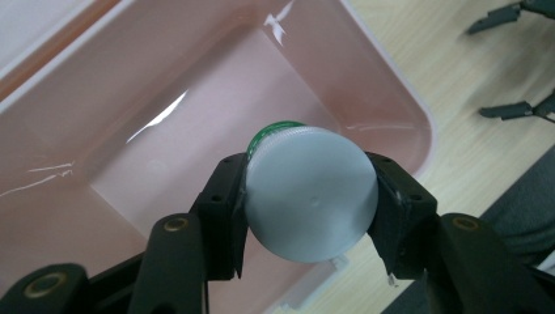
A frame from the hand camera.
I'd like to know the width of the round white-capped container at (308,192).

roughly 1.7 in

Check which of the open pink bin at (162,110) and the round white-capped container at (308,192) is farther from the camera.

I'd go with the open pink bin.

